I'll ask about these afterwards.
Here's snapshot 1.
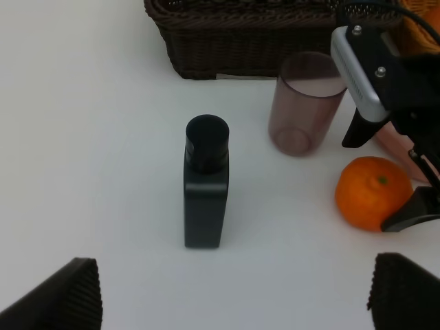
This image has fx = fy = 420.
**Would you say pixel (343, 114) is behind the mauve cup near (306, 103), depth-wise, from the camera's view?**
yes

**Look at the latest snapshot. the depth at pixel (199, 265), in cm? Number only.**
38.6

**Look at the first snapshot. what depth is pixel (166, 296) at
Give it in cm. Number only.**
36.7

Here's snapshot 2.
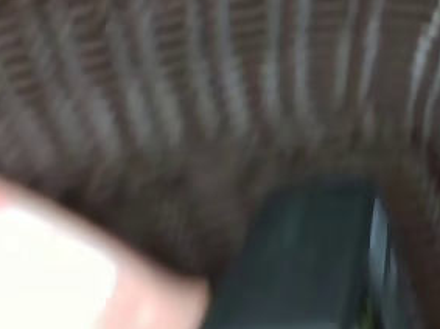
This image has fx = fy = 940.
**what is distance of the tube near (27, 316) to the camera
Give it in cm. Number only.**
29.7

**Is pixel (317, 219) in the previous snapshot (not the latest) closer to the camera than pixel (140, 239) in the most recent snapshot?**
no

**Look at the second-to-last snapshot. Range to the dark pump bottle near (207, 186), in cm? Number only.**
29.6

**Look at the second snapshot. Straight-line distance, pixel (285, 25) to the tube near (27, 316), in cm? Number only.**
12.1

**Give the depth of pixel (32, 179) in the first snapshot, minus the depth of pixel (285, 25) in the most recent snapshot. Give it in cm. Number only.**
12.8

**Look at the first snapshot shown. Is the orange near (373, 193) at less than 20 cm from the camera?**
no

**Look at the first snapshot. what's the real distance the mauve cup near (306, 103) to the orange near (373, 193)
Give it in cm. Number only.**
10.3

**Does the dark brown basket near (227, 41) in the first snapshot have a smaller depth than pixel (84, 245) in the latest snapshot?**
no

